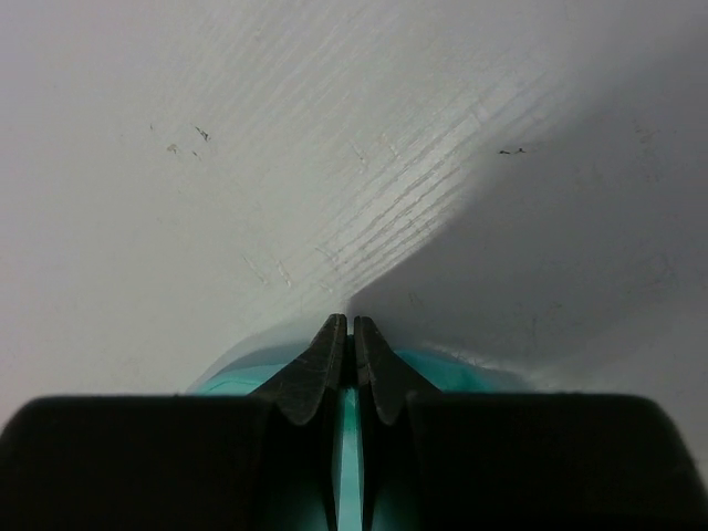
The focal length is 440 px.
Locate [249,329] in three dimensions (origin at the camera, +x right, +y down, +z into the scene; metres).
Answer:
(-0.041, 0.026, 0.174)

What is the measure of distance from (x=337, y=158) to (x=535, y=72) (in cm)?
5.8

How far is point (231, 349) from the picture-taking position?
0.183 meters

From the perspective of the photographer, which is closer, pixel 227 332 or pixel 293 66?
pixel 293 66

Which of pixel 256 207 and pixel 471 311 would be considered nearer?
pixel 471 311

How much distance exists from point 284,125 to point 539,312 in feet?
0.311

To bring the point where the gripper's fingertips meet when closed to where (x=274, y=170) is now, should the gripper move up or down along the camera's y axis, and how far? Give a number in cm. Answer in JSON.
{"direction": "up", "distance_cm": 4.9}

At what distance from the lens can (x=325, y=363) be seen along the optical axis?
9.8 centimetres

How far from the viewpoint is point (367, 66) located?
120 millimetres

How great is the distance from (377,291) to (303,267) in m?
0.028

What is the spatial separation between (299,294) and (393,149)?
0.205 ft

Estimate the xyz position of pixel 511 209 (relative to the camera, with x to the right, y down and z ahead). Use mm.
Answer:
(43, -15, 117)

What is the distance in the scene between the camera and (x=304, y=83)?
0.129 metres

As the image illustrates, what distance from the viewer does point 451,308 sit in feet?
0.440

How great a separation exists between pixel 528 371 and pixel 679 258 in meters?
0.050

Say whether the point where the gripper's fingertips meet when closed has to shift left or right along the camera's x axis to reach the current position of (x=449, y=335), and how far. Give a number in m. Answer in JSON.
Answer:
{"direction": "right", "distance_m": 0.034}

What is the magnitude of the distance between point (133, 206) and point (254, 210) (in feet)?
0.202

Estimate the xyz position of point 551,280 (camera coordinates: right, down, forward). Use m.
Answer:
(0.055, 0.004, 0.119)

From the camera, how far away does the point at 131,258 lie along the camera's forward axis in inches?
7.49

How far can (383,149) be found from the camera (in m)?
0.126

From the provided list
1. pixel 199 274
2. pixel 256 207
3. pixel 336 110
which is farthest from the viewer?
pixel 199 274

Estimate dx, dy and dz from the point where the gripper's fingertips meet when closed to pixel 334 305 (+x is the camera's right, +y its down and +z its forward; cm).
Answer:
(-0.3, -0.4, 0.3)

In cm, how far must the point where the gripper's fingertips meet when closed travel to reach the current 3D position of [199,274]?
6.6

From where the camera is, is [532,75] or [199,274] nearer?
[532,75]

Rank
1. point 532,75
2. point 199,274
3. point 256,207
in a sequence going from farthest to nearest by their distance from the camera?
point 199,274 → point 256,207 → point 532,75

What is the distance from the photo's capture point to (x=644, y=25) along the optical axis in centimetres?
9.2

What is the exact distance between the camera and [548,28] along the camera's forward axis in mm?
100
